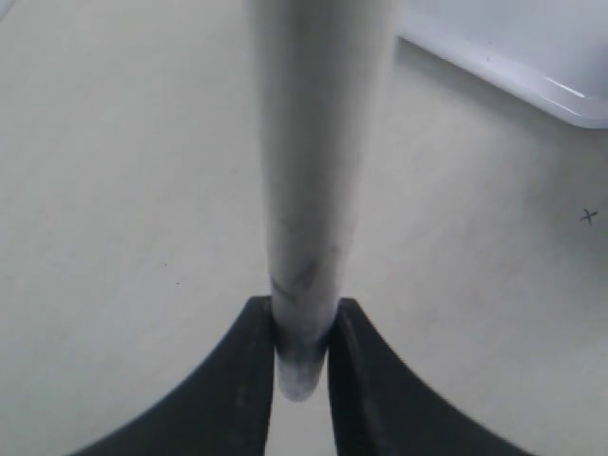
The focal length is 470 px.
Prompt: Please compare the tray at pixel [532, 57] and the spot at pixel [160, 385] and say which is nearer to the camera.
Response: The tray at pixel [532, 57].

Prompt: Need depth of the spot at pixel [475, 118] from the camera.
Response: 28.3cm.

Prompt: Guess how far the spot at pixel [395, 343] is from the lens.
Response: 30.7cm.

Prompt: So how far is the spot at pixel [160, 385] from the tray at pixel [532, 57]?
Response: 33.4cm.

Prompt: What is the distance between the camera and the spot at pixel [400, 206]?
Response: 29.8cm.

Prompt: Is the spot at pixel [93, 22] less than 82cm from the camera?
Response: Yes.

